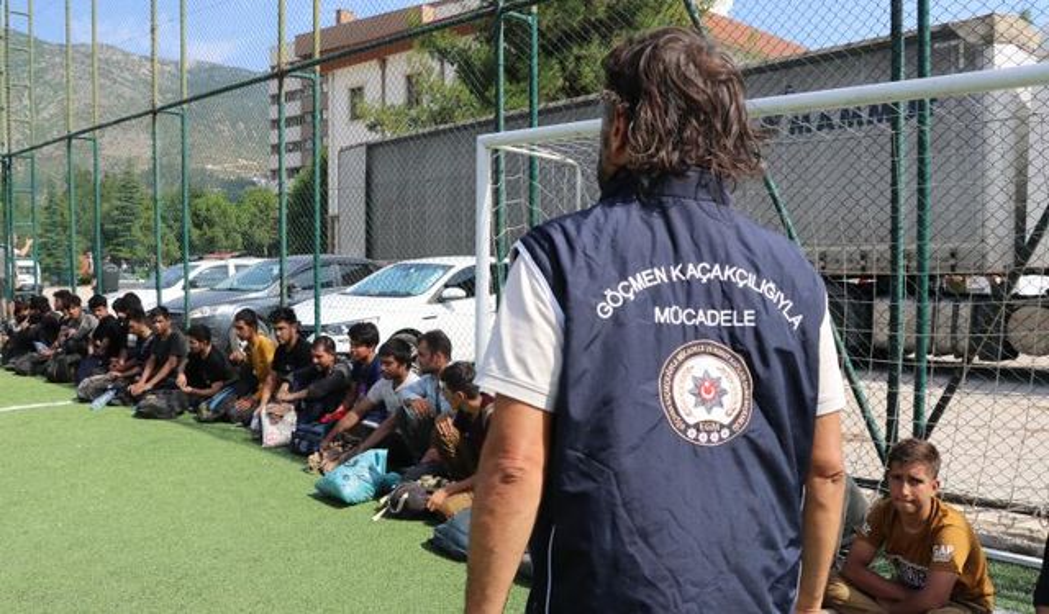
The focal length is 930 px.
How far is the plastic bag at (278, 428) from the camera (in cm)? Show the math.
Opposite edges: (268, 410), (268, 448)
Real size ≈ 29.1 cm
Size in pixels = 448 - 410 = 38 px
Depth = focal length · real size / size in pixels = 930 · 29.1 / 38 = 712.2 cm
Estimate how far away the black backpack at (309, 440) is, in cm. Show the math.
Opposite edges: (317, 422), (301, 456)
Real size ≈ 27.7 cm
Size in pixels = √((317 - 301)² + (456 - 422)²) = 38 px
Depth = focal length · real size / size in pixels = 930 · 27.7 / 38 = 677.9 cm
